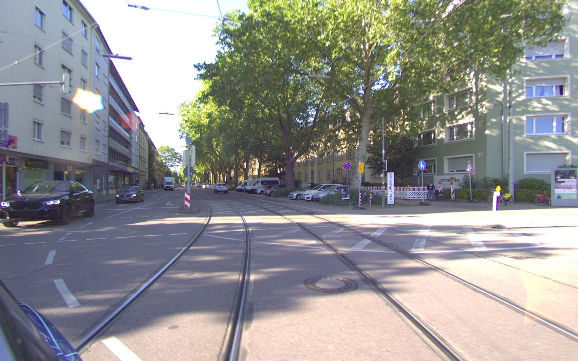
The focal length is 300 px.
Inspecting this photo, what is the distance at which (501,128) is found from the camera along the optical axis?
79.3 ft

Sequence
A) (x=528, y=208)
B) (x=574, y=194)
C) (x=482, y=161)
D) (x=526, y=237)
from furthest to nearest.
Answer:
(x=482, y=161)
(x=574, y=194)
(x=528, y=208)
(x=526, y=237)

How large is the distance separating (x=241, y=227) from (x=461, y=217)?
10.3 metres

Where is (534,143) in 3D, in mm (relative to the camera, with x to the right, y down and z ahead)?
(19625, -2737, 23572)

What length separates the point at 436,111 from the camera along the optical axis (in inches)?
1148

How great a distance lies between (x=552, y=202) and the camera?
18695 mm

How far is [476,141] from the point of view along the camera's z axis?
994 inches

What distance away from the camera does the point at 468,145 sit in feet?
85.0

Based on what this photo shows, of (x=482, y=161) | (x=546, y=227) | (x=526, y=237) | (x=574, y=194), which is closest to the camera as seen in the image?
(x=526, y=237)

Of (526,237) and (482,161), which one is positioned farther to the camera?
(482,161)

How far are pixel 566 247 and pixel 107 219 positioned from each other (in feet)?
56.2

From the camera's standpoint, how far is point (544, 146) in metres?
23.4

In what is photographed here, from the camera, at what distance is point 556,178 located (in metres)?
18.7

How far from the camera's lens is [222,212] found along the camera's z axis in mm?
17349

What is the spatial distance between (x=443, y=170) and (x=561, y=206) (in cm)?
1122

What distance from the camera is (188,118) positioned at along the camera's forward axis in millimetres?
73563

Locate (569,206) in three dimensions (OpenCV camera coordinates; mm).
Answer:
(17147, 1554, 18056)

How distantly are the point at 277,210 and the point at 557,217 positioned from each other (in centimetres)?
1309

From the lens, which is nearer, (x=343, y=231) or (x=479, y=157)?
(x=343, y=231)

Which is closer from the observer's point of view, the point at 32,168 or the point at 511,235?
the point at 511,235

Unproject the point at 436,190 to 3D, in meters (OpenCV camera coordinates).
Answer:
(12.91, 0.89, 25.44)

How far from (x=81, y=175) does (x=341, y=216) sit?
26893 millimetres

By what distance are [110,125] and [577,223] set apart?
45.9 metres
